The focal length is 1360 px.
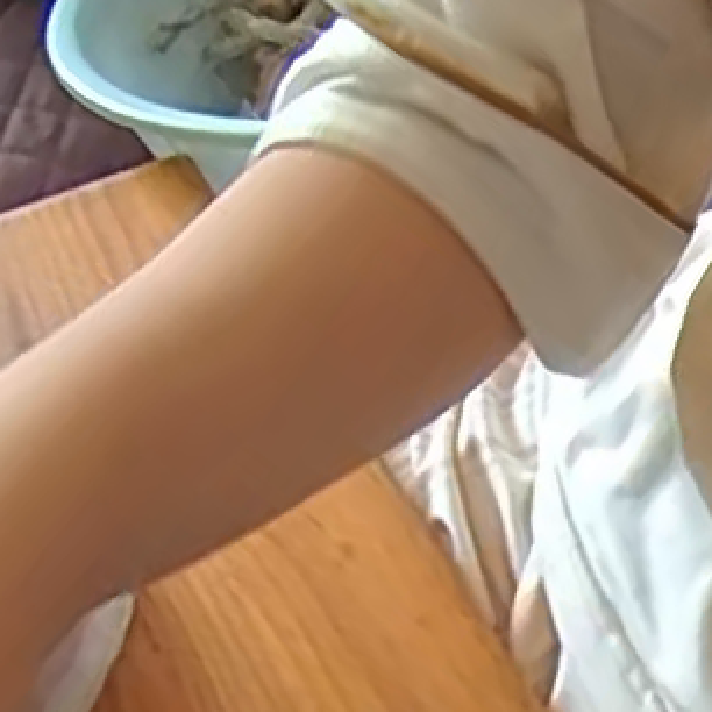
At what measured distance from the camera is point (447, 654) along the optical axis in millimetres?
391

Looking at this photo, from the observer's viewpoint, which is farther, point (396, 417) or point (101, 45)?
point (101, 45)

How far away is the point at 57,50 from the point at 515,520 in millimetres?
300

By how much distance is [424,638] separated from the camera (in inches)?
15.55

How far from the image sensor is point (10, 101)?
0.743m

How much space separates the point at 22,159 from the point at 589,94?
49.8cm

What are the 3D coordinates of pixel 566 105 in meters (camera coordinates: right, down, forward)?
(0.045, -0.053, 0.289)

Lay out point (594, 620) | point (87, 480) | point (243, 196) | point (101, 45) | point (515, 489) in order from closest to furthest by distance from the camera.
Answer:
point (87, 480) < point (243, 196) < point (594, 620) < point (515, 489) < point (101, 45)

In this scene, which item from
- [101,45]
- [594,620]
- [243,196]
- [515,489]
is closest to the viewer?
[243,196]

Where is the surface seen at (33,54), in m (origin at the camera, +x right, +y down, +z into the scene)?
(-0.177, -0.166, 0.767)

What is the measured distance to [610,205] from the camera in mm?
307

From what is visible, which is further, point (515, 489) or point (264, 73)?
point (264, 73)

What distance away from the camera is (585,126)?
0.294 metres

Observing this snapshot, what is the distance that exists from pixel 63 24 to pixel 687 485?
0.374 m

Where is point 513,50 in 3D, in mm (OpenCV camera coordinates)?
(33, -63, 282)

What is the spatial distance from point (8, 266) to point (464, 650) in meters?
0.239

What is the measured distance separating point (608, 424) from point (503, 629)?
0.231 ft

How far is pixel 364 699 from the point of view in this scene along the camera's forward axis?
0.384 m

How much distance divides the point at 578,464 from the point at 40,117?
17.54 inches

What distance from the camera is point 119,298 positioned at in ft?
0.836

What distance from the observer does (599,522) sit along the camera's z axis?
1.269 ft

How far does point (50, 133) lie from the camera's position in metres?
0.743
